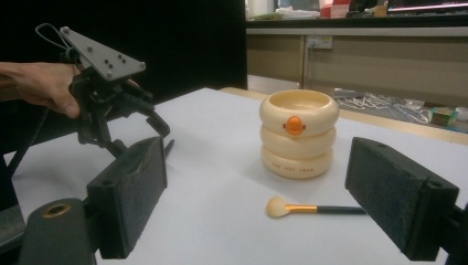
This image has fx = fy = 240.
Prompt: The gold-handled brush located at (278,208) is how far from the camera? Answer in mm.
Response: 270mm

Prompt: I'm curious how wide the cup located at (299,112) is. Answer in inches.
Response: 3.8in

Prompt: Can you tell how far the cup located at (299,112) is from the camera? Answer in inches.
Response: 11.1in

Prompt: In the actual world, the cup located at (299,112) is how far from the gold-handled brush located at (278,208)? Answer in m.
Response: 0.113m

